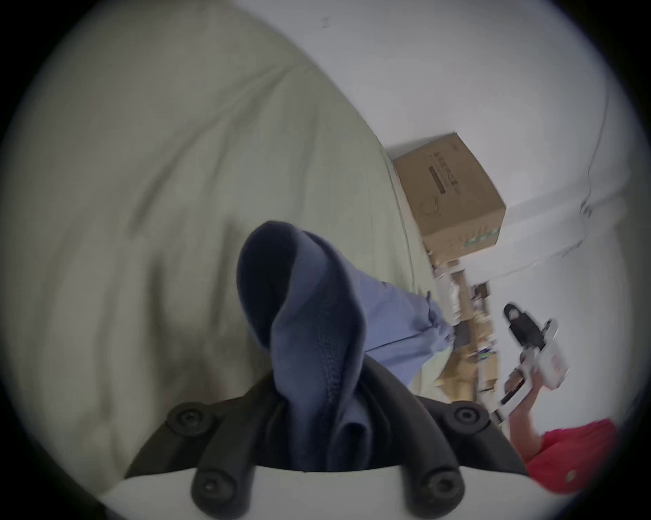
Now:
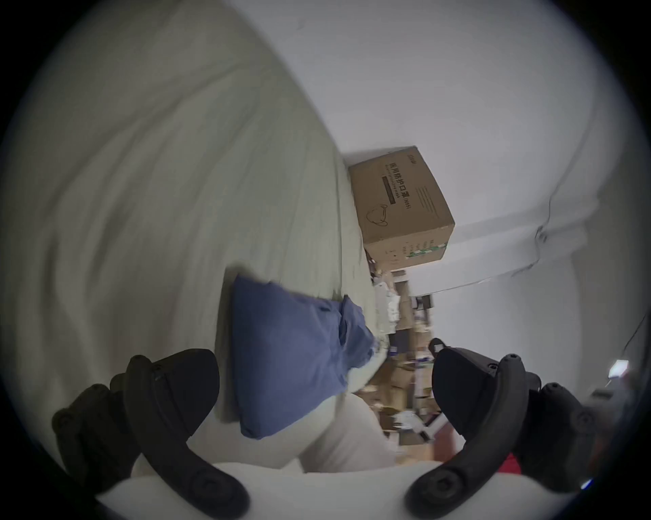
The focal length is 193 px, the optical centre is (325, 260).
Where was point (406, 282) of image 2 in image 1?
[462, 272]
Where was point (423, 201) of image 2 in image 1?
[473, 187]
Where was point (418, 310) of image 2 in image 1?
[476, 300]
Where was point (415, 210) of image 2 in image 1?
[467, 197]
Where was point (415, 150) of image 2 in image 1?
[456, 136]
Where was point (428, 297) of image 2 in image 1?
[484, 285]
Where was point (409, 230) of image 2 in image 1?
[464, 218]
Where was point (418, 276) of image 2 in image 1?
[474, 265]
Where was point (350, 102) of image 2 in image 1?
[384, 97]
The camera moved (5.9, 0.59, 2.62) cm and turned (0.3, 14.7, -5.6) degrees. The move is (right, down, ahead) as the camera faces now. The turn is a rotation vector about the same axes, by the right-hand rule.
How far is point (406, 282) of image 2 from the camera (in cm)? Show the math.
Match in image 1: (462, 272)
Lens distortion: too large to triangulate
Depth by eye ≈ 194.0 cm
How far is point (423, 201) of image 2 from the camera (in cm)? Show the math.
Match in image 1: (473, 187)
Lens distortion: too large to triangulate
Depth by eye ≈ 91.4 cm
